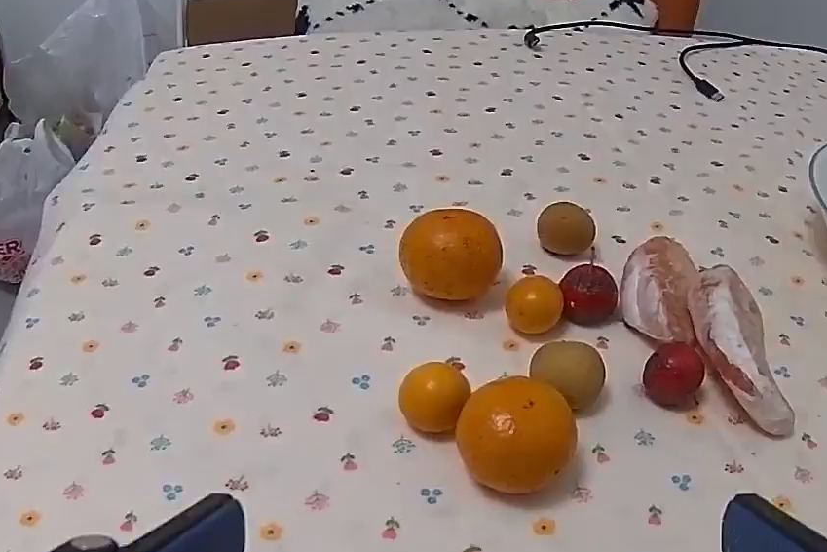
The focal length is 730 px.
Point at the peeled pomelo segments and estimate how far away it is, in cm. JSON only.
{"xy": [699, 317], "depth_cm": 28.2}
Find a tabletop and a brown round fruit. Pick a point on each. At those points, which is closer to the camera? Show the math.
Tabletop: at (298, 145), depth ≈ 41.2 cm
Brown round fruit: at (567, 373), depth ≈ 26.1 cm
Compare the depths: 26.1 < 41.2
Answer: brown round fruit
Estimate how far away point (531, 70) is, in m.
0.532
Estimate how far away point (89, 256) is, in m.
0.318
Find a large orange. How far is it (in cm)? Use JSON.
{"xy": [517, 433], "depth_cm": 22.5}
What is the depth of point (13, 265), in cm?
131.5
